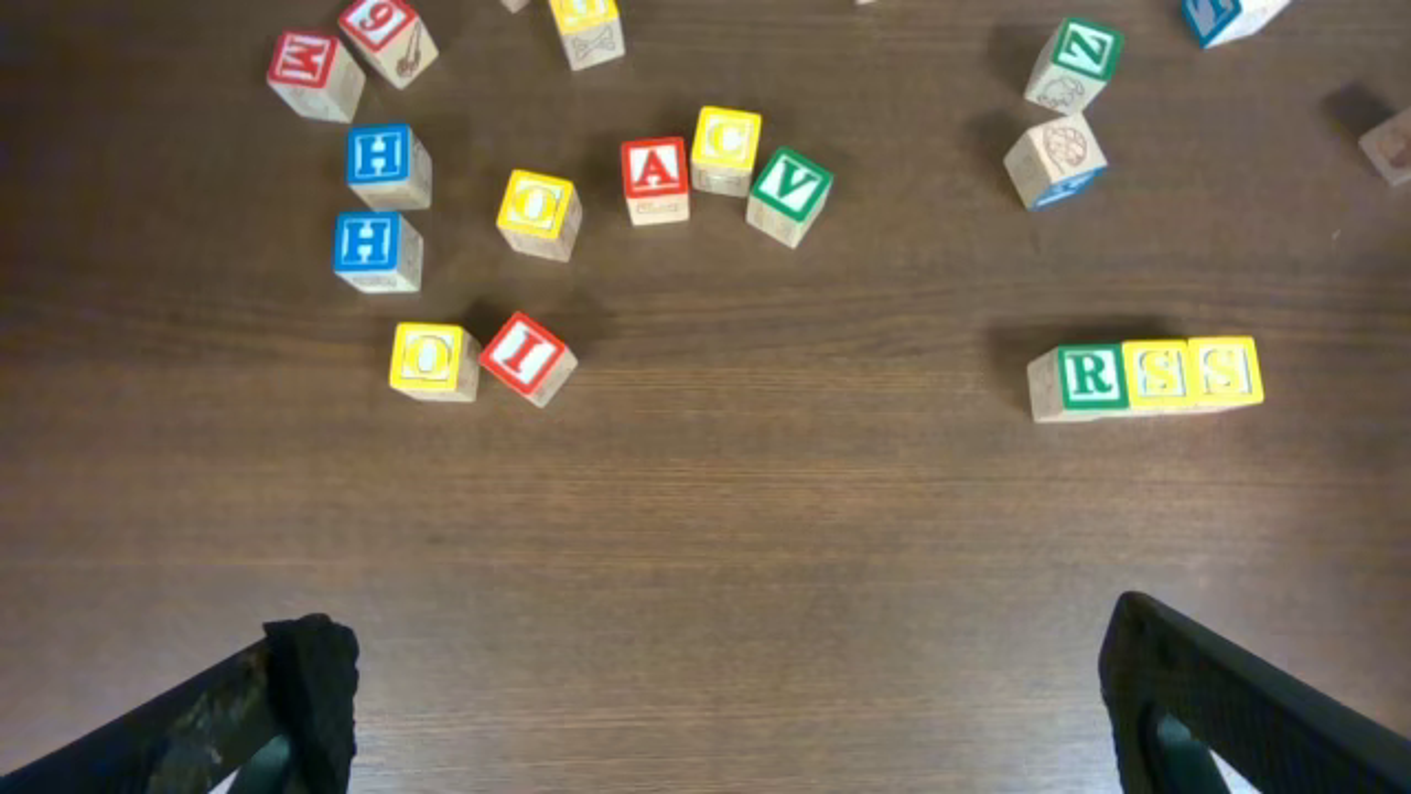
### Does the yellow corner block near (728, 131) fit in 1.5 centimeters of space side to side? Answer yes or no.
No

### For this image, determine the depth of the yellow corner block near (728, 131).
34.6 centimeters

